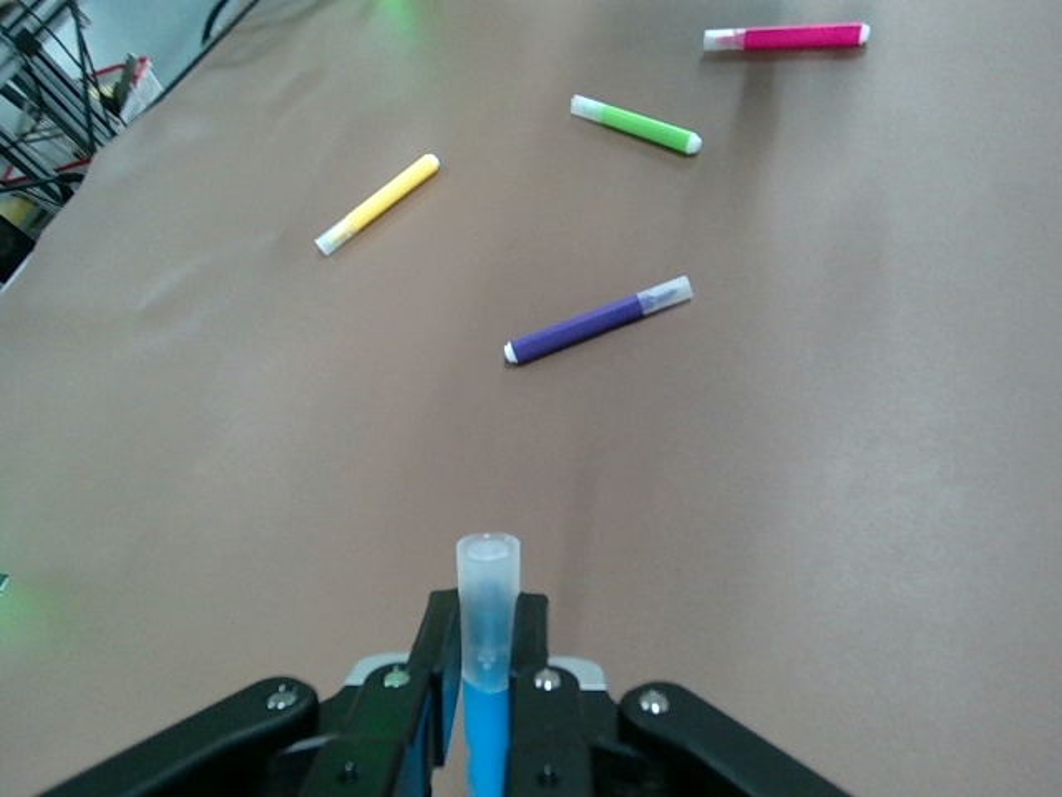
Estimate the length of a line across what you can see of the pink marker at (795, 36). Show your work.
Real span ≈ 13.2 cm
Opposite edges: (704, 39), (868, 35)
Span in pixels = √((868 − 704)² + (39 − 35)²) = 164 px
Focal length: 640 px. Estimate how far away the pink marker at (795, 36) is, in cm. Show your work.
Distance = focal length × real span ÷ span in pixels = 640 × 13.2 ÷ 164 = 51.5 cm
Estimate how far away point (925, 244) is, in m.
0.406
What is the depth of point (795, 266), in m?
0.425
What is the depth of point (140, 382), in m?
0.546
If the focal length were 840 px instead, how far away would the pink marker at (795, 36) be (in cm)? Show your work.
Distance = focal length × real span ÷ span in pixels = 840 × 13.2 ÷ 164 = 67.6 cm
